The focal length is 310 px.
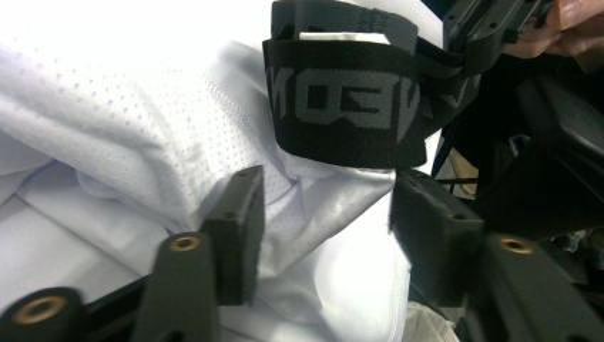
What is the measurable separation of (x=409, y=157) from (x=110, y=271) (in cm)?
9.0

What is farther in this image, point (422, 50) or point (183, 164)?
point (422, 50)

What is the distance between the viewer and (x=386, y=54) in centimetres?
8.6

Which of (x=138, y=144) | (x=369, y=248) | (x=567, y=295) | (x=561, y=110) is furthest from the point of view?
(x=561, y=110)

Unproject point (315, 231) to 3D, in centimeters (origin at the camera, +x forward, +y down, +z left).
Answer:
(9.4, 1.9, -0.5)

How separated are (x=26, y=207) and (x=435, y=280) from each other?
0.106 meters

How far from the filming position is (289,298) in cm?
9.9

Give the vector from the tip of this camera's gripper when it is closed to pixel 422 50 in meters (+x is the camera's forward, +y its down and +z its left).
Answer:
(0.036, -0.065, -0.048)

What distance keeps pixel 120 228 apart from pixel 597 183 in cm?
30.8

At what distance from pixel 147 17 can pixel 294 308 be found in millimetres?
131

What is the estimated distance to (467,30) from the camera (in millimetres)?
139

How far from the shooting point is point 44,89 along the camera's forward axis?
69 mm

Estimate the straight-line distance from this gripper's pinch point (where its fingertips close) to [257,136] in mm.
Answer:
33

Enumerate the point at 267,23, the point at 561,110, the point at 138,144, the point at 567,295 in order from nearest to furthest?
1. the point at 567,295
2. the point at 138,144
3. the point at 267,23
4. the point at 561,110

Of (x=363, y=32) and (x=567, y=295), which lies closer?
(x=567, y=295)

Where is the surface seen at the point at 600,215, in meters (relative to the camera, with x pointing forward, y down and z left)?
(0.268, 0.040, -0.262)

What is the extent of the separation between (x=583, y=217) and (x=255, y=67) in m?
0.321

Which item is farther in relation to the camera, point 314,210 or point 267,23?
point 267,23

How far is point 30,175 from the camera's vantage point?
0.085 metres

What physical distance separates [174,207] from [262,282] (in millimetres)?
36

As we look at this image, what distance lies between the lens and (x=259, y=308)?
0.328 feet

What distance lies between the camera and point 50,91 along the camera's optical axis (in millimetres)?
69

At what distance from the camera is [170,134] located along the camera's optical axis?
0.279ft

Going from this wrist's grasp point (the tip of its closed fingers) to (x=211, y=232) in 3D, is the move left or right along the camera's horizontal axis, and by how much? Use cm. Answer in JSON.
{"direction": "left", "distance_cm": 2.9}

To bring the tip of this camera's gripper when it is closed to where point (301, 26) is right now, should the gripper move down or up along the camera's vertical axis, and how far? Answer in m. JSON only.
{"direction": "up", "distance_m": 0.046}

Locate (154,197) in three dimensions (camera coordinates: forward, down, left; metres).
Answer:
(0.083, 0.007, 0.039)

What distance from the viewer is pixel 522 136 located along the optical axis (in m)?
0.943
